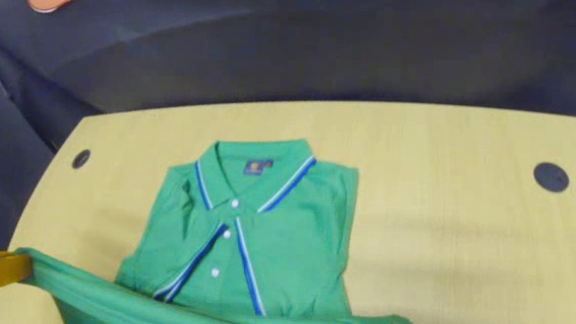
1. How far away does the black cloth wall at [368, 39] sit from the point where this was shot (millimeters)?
424 mm.
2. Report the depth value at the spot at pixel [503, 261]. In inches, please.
About 11.0 in.
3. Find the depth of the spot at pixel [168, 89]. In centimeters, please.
Depth: 60.3 cm.
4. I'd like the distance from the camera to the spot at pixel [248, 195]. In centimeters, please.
About 42.8 cm from the camera.
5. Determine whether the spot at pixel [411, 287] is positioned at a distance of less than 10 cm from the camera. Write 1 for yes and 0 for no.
0
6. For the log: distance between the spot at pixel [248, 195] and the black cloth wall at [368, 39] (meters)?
Just about 0.294 m.
